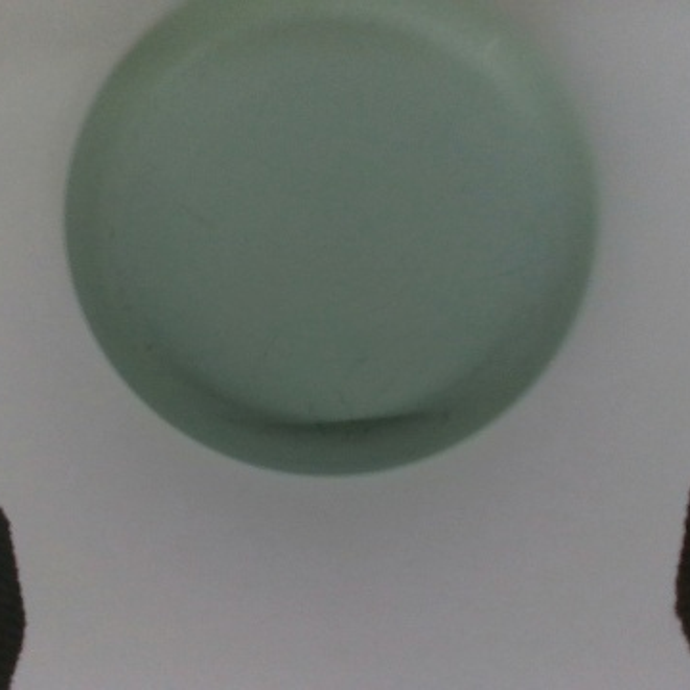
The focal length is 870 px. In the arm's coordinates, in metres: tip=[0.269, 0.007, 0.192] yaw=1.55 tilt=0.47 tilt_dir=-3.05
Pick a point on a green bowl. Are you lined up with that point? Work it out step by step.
Green bowl: pixel (334, 198)
Where the gripper would land: (361, 472)
Gap right in the picture: about -0.006 m
Gap up in the picture: about 0.101 m
Picture right, in the arm's axes = (cos(yaw), sin(yaw)) = (cos(1.55), sin(1.55)) = (0.021, 1.000)
Picture up, in the arm's axes = (-sin(yaw), cos(yaw)) = (-1.000, 0.021)
Move = gap right * picture right + gap up * picture up = -0.006 * (0.021, 1.000) + 0.101 * (-1.000, 0.021) = (-0.101, -0.004) m
New position = tip + move = (0.269, 0.007) + (-0.101, -0.004) = (0.168, 0.003) m
Length of the move = sqrt((-0.101)^2 + (-0.004)^2) = 0.101 m
Lined up (within 0.02 m)? 0.101 >= 0.02, so no
